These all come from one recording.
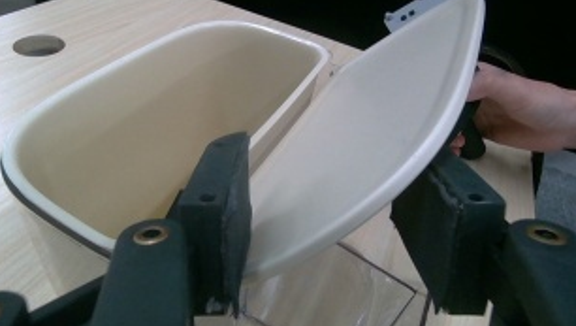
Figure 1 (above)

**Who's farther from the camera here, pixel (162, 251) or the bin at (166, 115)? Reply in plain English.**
I'd go with the bin at (166, 115).

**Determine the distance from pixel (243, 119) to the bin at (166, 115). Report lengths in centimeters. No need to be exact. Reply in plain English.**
Around 5cm.

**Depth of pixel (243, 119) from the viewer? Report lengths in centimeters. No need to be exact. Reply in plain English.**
26cm, roughly.

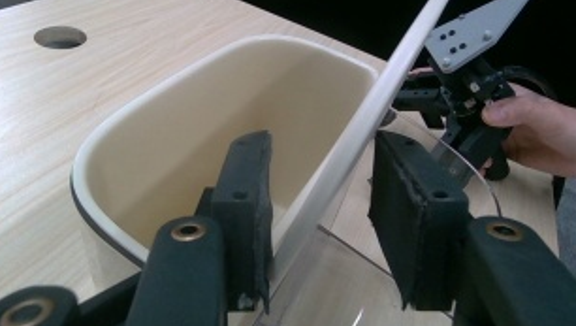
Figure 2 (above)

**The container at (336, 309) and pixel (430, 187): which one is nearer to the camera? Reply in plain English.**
Pixel (430, 187).

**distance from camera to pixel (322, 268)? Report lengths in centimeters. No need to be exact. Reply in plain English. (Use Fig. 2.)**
Approximately 29cm.

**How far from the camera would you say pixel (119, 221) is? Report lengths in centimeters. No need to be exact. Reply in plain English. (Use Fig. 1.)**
21cm.

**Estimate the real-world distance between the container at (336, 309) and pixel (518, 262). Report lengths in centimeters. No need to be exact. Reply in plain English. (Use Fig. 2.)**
About 22cm apart.

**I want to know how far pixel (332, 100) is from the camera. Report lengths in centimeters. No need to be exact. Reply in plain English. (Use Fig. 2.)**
23cm from the camera.

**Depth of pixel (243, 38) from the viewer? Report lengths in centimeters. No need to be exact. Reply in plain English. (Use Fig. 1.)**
About 23cm.

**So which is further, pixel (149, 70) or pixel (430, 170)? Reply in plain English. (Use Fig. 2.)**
Farther: pixel (149, 70)

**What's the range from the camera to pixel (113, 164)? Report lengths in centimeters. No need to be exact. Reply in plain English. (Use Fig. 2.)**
Pixel (113, 164) sits about 15cm away.

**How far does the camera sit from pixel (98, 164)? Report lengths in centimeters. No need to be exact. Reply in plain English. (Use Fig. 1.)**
It's 18cm away.

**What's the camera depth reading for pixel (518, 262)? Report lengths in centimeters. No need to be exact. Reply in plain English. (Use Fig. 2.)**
6cm.

